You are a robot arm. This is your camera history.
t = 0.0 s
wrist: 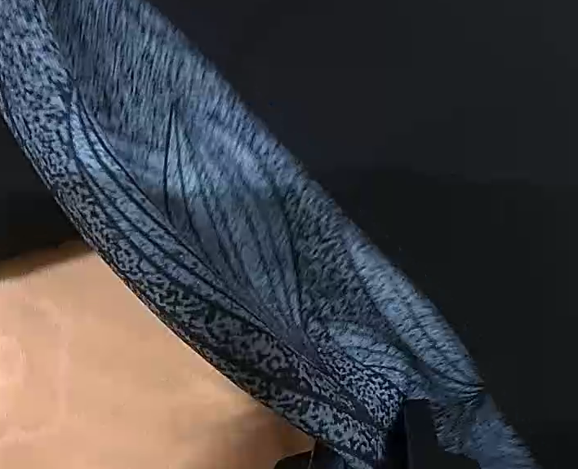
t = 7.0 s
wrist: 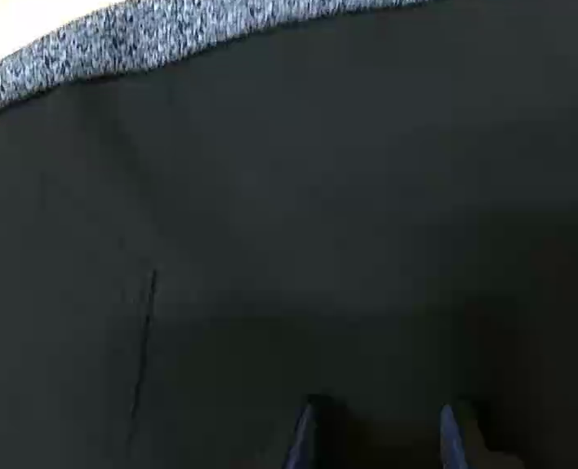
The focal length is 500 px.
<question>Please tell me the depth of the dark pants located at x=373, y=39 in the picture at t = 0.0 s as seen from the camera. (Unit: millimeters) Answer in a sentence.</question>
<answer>The dark pants located at x=373, y=39 in the picture at t = 0.0 s sits about 153 mm away.</answer>
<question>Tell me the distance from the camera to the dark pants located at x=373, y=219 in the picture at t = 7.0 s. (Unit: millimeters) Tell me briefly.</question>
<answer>Around 128 mm.</answer>
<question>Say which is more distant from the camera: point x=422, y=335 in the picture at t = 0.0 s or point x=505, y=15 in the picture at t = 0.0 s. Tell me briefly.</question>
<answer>Point x=505, y=15 in the picture at t = 0.0 s is further.</answer>
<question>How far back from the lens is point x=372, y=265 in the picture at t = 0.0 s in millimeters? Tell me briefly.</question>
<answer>Close to 141 mm.</answer>
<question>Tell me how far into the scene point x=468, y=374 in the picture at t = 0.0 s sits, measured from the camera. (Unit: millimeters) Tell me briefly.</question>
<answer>Close to 144 mm.</answer>
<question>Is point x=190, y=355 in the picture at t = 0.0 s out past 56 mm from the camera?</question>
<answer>Yes.</answer>
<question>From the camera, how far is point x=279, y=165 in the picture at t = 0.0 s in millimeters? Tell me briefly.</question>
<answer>Roughly 139 mm from the viewpoint.</answer>
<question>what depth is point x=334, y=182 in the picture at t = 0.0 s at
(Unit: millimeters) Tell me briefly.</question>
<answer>The depth is 143 mm.</answer>
